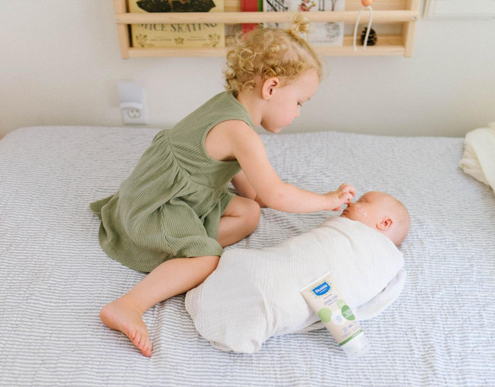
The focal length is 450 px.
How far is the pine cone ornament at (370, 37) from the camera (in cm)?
142.7
